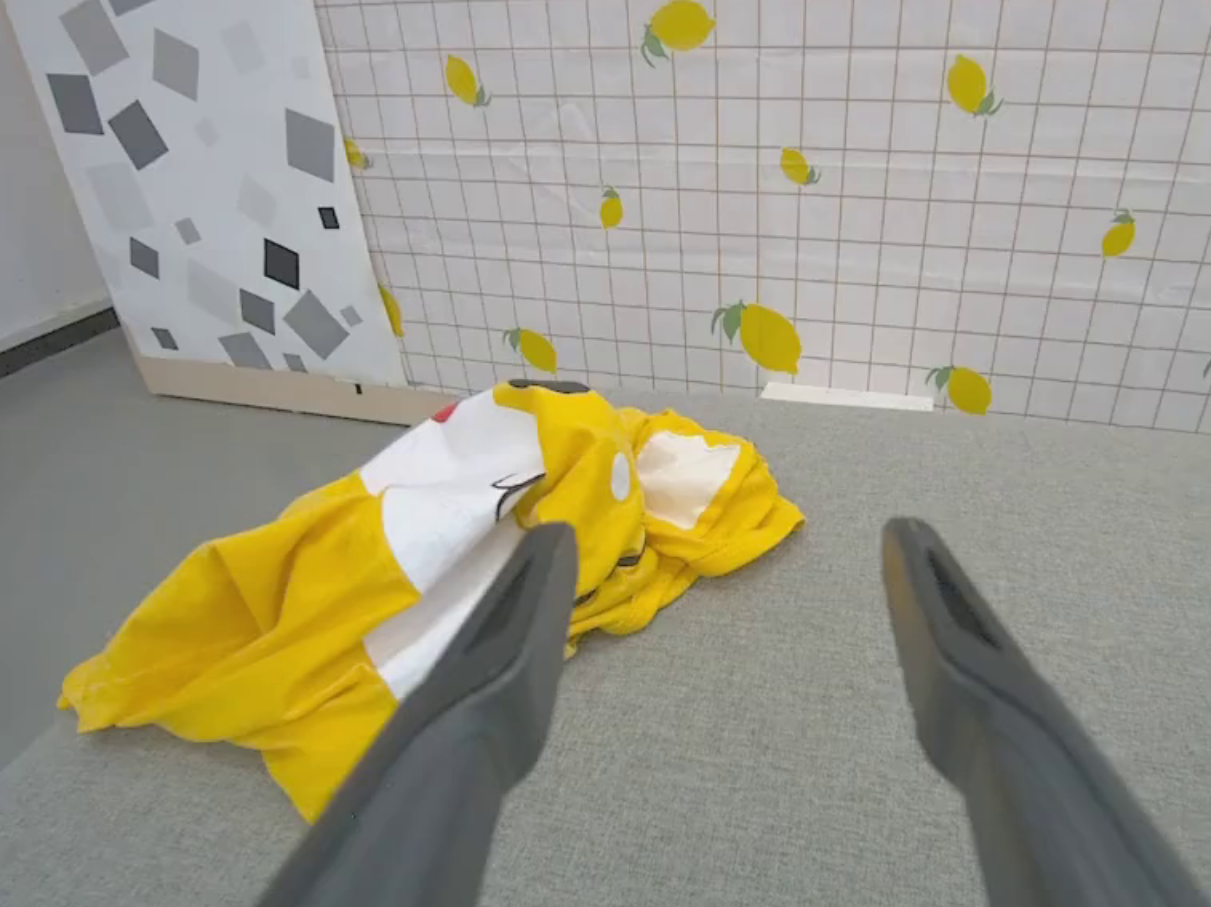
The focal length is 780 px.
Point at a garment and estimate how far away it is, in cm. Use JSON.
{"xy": [266, 656], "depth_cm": 26.0}
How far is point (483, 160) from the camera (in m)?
0.972
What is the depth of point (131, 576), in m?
0.951
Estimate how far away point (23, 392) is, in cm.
140.2
